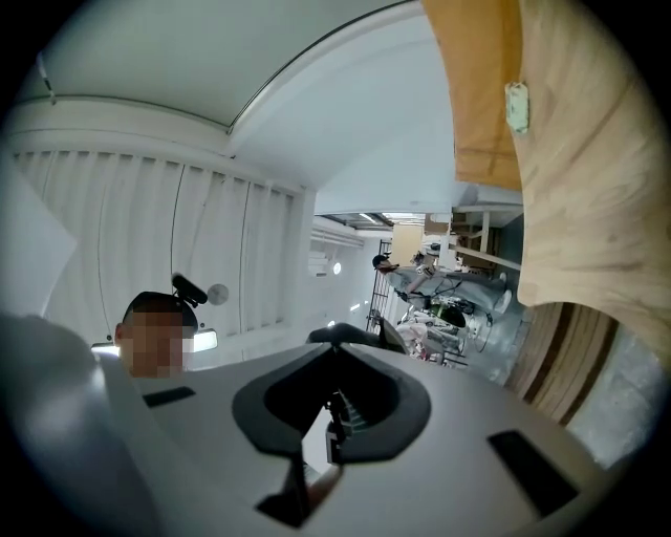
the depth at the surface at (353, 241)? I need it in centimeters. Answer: Close to 642.8 cm.
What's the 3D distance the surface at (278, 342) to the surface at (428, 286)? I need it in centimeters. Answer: That's roughly 216.1 cm.
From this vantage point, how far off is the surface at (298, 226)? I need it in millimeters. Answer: 2051 mm, roughly.
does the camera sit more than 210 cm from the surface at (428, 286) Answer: No
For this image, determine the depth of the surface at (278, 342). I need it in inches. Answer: Roughly 85.7 in from the viewpoint.
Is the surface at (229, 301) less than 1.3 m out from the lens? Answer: No
